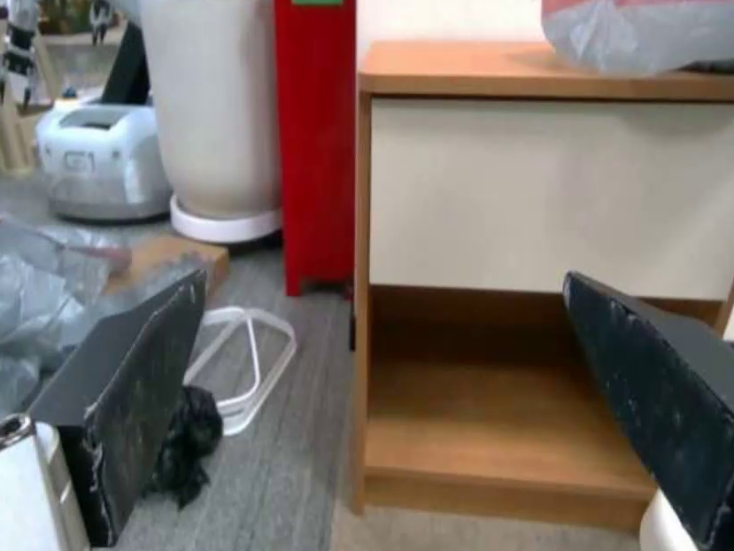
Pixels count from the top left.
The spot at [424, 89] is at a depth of 38.6 cm.
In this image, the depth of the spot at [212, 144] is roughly 97.7 cm.
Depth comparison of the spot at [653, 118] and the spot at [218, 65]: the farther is the spot at [218, 65].
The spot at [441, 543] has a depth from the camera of 56.5 cm.
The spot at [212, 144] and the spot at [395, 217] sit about 68.6 cm from each other.
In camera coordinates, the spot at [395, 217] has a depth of 43.8 cm.
